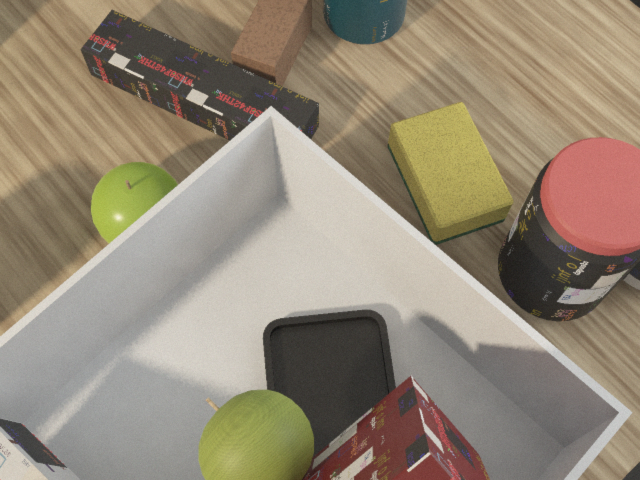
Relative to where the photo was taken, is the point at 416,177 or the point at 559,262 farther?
the point at 416,177

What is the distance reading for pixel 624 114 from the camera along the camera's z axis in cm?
70.8

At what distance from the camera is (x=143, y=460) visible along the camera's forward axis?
1.926 feet

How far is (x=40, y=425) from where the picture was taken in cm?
59.6

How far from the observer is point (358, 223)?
1.918 ft

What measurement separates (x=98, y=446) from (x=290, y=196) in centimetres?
23.3

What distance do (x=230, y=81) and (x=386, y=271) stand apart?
204 mm

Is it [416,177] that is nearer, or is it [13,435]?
[13,435]

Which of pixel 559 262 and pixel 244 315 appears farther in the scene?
pixel 244 315

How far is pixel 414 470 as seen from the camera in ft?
1.203

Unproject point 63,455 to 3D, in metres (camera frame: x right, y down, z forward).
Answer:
(-0.181, 0.152, 0.588)

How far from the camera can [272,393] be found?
1.614 feet

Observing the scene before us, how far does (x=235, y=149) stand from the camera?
1.834 ft

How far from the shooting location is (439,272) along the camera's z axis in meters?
0.538

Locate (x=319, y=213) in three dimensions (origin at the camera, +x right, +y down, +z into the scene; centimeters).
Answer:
(0.0, -2.0, 63.1)

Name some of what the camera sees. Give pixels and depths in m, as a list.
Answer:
- jar [575,231]: 0.511 m

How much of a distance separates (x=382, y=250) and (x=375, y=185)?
10.6 centimetres

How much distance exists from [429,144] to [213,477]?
1.032ft
